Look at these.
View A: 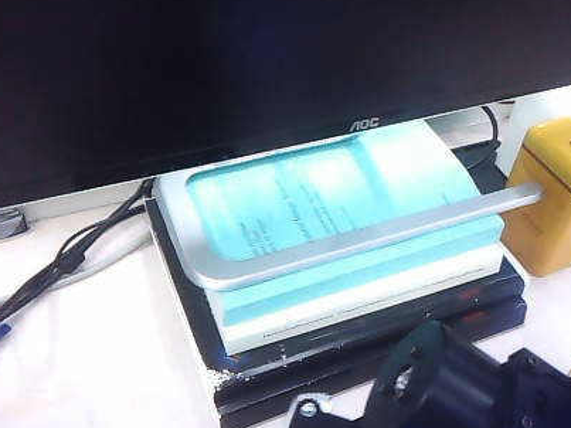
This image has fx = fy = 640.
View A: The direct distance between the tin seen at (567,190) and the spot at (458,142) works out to 9 inches.
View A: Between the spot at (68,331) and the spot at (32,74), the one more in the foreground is the spot at (32,74).
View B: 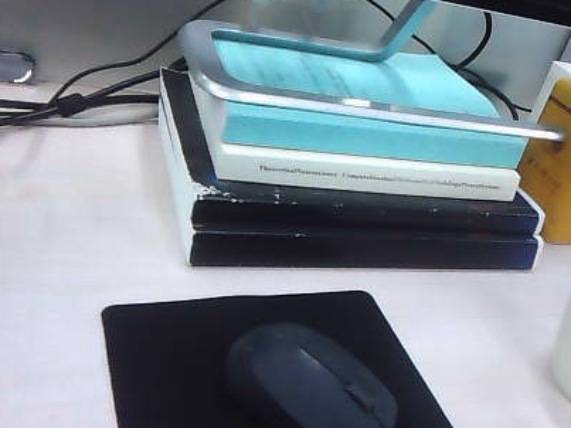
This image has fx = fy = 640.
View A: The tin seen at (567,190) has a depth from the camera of 22 inches.
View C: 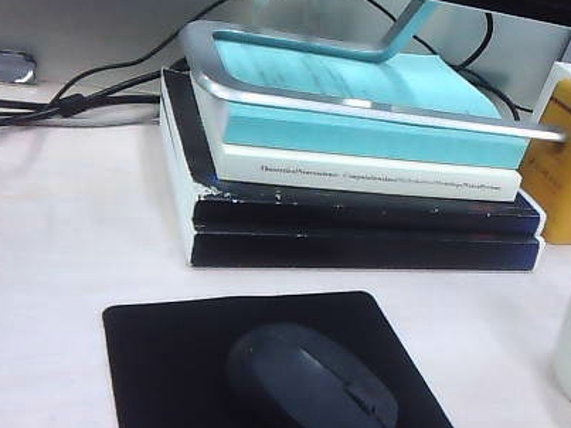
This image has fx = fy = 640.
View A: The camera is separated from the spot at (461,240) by 21 inches.
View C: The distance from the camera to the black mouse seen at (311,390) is 13 inches.
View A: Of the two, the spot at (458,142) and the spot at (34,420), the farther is the spot at (458,142).
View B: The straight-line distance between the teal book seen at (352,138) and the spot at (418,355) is 6 inches.
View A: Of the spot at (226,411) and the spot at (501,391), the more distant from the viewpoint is the spot at (226,411).
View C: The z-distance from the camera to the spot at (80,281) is 16 inches.
